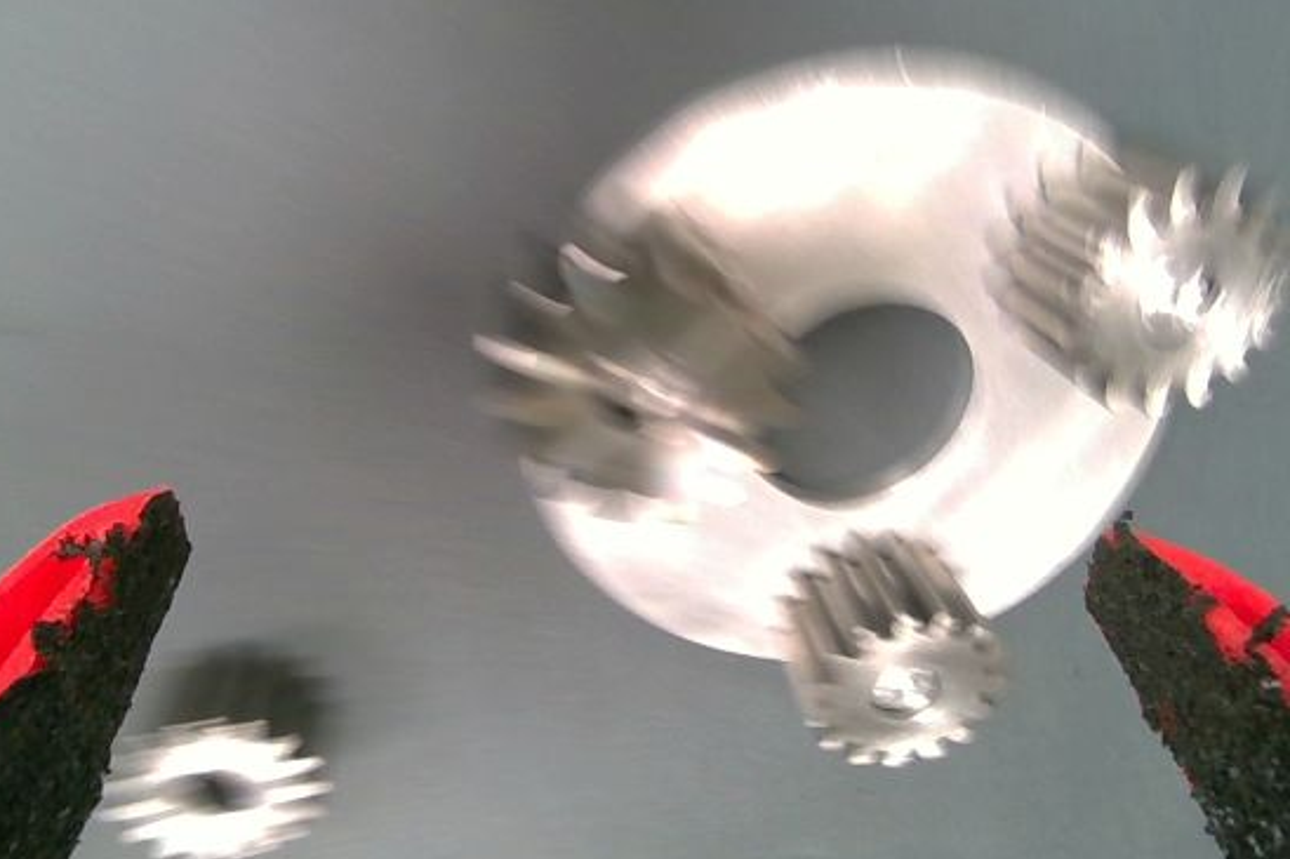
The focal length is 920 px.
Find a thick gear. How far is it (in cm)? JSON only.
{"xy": [639, 354], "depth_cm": 14.9}
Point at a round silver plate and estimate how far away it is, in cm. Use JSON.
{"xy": [858, 182], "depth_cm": 17.1}
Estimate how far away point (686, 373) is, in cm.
15.0
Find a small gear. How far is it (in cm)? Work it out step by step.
Pixel: (895, 660)
Edge pixels: (793, 687), (980, 616)
Apparent span = √((980 - 793)² + (687 - 616)²) = 200 px
Real span ≈ 4.0 cm
Distance = focal length × real span / apparent span = 920 × 4.0 / 200 = 18.4 cm
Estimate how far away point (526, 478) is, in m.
0.204
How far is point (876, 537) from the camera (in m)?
0.201
